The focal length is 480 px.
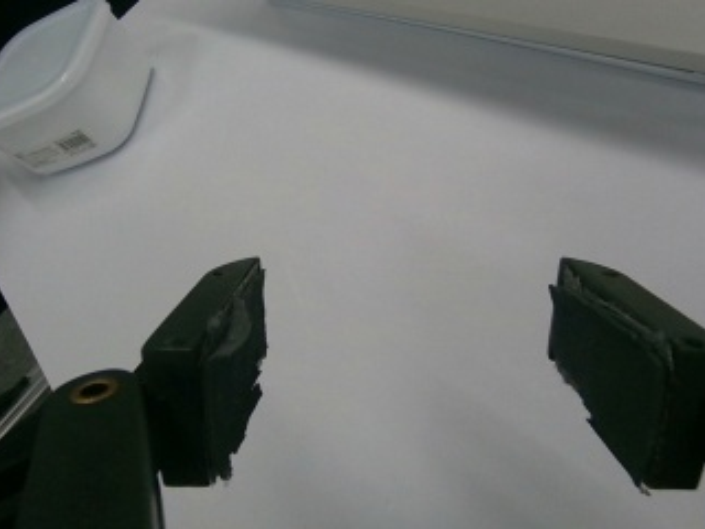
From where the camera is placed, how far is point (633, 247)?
0.609ft

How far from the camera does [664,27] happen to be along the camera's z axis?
21.2cm

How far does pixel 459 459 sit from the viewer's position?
0.17 metres

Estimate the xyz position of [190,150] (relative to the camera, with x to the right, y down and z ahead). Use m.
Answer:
(-0.113, -0.079, 0.338)

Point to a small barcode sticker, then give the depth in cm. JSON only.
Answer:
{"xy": [67, 144], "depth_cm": 36.0}

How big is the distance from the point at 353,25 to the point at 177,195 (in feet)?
0.56

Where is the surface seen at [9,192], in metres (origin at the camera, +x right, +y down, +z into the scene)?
(-0.287, -0.060, 0.407)

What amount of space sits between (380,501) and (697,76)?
0.22m

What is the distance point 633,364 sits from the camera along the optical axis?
0.07 m

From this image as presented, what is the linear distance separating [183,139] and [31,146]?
116mm

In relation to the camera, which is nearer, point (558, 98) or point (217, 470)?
point (217, 470)

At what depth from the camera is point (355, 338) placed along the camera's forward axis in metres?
0.21

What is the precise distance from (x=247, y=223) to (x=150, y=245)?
0.07 m

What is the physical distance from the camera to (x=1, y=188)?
41.8 centimetres

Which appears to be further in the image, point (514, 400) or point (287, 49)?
point (287, 49)

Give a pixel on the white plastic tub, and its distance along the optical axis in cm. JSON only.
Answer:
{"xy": [56, 82], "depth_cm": 32.9}

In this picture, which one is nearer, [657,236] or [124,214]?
[657,236]

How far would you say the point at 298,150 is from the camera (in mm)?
293

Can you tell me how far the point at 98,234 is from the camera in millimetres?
332
